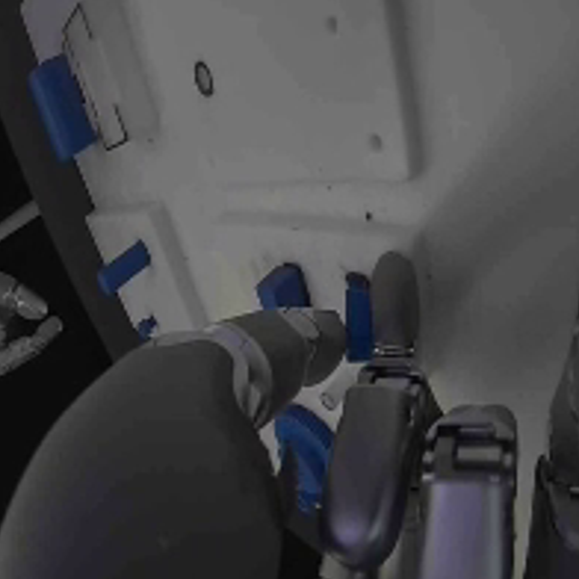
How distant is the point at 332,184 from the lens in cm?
15.6

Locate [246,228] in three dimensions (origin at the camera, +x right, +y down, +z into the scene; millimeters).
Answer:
(-20, -23, 193)

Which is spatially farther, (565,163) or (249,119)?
(249,119)

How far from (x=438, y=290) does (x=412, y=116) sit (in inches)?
2.03

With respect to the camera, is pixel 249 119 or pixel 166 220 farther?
pixel 166 220

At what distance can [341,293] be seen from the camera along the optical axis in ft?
0.544

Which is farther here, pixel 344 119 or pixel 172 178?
pixel 172 178

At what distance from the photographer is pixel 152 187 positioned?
26.9 cm

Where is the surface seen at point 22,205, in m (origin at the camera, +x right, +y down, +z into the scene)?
(-0.958, -0.273, 1.283)

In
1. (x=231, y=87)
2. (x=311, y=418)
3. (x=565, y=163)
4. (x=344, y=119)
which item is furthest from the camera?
(x=311, y=418)

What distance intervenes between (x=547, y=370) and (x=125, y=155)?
277 millimetres

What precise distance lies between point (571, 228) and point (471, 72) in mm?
45

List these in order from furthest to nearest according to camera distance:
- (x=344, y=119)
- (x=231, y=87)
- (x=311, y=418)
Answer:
(x=311, y=418)
(x=231, y=87)
(x=344, y=119)

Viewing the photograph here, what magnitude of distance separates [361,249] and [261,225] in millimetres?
55

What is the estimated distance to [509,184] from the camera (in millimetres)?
106

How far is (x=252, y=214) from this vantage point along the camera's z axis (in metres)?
0.196

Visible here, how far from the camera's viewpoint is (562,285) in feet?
0.344

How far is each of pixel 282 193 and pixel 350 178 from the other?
0.155ft

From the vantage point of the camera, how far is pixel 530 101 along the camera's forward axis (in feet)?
0.305

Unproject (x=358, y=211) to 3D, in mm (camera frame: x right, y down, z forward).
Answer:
(26, -24, 151)

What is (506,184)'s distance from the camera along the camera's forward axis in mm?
107

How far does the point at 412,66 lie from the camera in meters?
0.113

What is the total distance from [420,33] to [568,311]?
7.9cm
